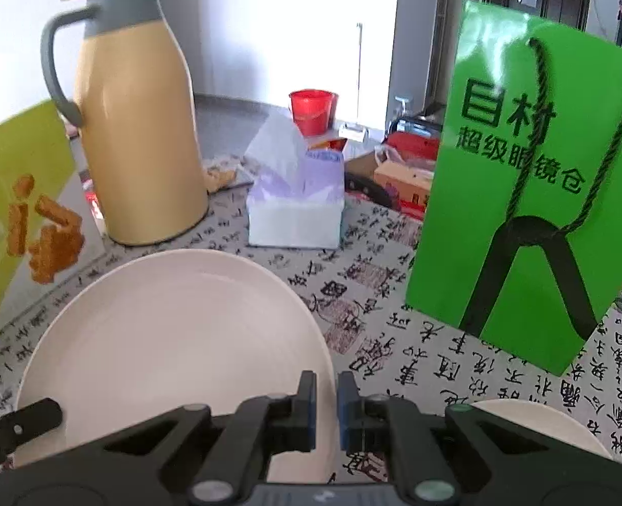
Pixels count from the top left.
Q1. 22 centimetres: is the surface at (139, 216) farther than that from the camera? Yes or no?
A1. yes

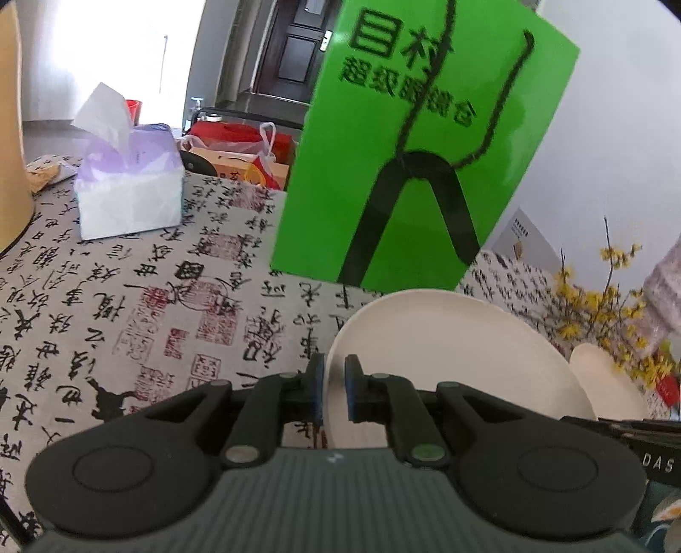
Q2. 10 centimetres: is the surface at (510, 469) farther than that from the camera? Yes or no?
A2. no

